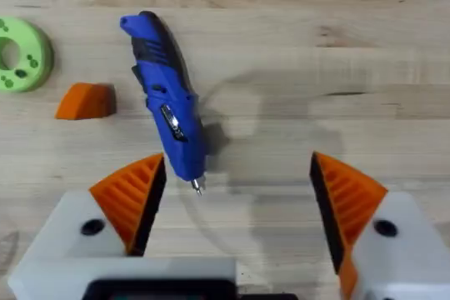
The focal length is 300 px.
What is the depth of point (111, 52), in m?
0.378
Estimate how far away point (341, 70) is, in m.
0.389
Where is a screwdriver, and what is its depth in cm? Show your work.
Location: (166, 92)
Edge pixels: (149, 109), (194, 92)
Apparent size = √((194 - 149)² + (109 - 92)²) = 48 px
Real size ≈ 5.7 cm
Distance = focal length × real size / apparent size = 300 × 5.7 / 48 = 35.6 cm
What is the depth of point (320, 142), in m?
0.400
